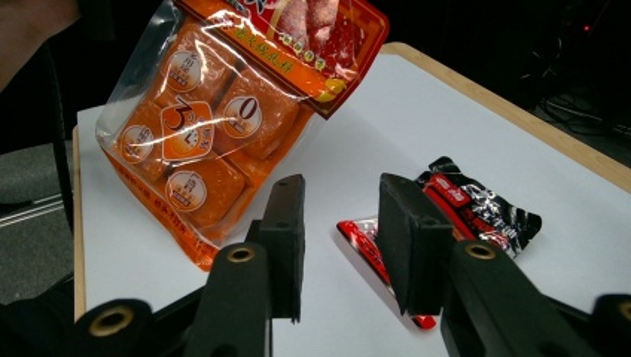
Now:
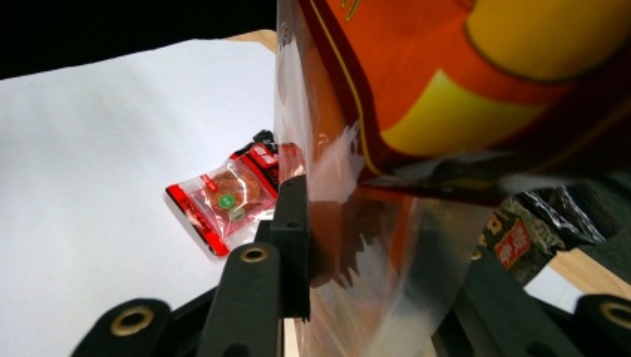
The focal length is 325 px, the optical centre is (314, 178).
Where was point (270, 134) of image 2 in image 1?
[449, 162]
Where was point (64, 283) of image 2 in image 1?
hidden
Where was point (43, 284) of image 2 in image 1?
hidden
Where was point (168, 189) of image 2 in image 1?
[339, 224]
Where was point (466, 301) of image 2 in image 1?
on the gripper
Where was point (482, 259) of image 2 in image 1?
on the gripper
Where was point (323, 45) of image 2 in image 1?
moved
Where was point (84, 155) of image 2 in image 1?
hidden
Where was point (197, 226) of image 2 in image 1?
[387, 282]
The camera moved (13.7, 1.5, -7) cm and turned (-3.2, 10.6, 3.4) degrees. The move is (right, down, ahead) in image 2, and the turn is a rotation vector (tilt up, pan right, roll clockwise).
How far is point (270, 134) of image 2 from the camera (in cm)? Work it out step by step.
Match in image 1: (449, 162)
Lens distortion: small
Without the rotation = (449, 162) rotated by (3.2, -10.6, -3.4) degrees = (382, 139)
Disparity in x = 382 - 270 = 112 px
Pixels from centre = 382 - 314 = 68 px
Depth = (focal length · move right - pixels from centre · move ahead) / disparity = (325 · 13.7 - 68 · (-7)) / 112 = (4452.5 - (-476)) / 112 = 4928.5 / 112 = 44.0 cm
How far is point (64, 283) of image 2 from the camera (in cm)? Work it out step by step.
Match in image 1: hidden, so can't triangulate
Depth by eye ≈ 29.6 cm
